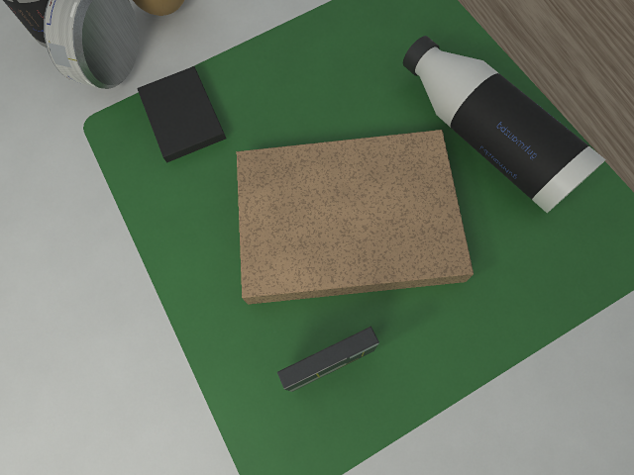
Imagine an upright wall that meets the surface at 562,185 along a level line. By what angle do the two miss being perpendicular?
~47 degrees.
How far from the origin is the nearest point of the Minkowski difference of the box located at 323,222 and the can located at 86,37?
~13.8cm.
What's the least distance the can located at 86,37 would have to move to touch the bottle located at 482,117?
~24.4cm.
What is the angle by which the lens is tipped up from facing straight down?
~20 degrees.
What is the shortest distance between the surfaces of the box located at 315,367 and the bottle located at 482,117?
~16.3cm.
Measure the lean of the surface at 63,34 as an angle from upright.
~48 degrees.
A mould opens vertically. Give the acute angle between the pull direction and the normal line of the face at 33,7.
~90 degrees.
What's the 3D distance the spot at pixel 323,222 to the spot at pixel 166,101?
~18.8cm.
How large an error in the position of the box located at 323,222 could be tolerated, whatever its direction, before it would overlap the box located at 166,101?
~3.1cm.
